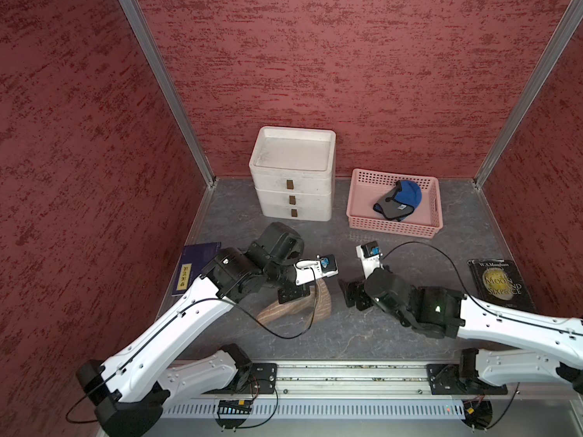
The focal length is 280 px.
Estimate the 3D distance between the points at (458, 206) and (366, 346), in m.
0.670
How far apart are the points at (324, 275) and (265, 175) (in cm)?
46.5
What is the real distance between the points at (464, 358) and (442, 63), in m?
0.838
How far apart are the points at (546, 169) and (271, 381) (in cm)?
102.7
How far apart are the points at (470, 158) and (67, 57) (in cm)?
129.4
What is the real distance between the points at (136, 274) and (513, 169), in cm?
130.4
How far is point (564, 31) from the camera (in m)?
0.791
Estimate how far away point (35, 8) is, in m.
0.529
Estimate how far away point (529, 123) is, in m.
0.970
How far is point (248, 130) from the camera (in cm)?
106.9
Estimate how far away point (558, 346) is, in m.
0.425
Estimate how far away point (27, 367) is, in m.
0.522
